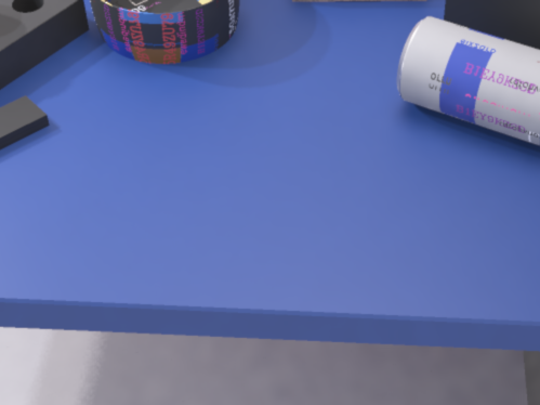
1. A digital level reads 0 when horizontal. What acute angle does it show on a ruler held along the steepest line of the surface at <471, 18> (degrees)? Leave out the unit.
90
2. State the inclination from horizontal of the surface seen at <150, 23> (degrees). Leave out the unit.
89
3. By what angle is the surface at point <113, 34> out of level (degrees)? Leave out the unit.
84
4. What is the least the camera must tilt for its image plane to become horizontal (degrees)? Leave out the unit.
46
